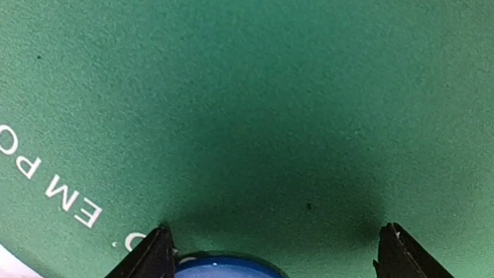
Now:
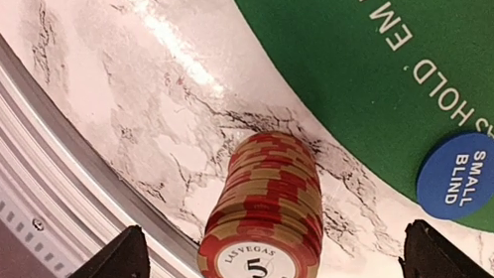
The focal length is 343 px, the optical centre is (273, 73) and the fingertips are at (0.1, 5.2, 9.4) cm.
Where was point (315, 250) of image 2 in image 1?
out of view
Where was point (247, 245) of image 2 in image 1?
out of view
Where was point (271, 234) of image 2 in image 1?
out of view
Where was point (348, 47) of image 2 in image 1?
[44, 228]
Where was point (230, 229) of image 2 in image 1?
out of view
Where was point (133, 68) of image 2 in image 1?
out of view
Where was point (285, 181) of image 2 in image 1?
out of view
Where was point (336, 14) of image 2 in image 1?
[17, 196]
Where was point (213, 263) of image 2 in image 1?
out of view
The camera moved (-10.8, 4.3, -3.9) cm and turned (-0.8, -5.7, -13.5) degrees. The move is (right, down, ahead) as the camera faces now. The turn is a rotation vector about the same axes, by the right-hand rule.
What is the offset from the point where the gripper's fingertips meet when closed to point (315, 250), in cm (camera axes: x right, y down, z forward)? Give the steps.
Match in image 1: out of view, so can't triangulate
Depth ≈ 9.7 cm
Right of the camera ≈ 1.3 cm
Down from the camera ≈ 5.6 cm
From the fingertips = (right, down, depth) - fingertips = (1.3, 5.6, 9.7) - (0.1, 5.2, 9.4) = (1.2, 0.4, 0.3) cm
Between the fingers? yes
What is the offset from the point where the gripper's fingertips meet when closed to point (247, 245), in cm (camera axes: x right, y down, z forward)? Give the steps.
Match in image 1: out of view, so can't triangulate
Depth ≈ 9.5 cm
Right of the camera ≈ -0.8 cm
Down from the camera ≈ 5.2 cm
From the fingertips = (right, down, depth) - fingertips = (-0.8, 5.2, 9.5) - (0.1, 5.2, 9.4) = (-0.9, 0.0, 0.1) cm
Between the fingers? yes
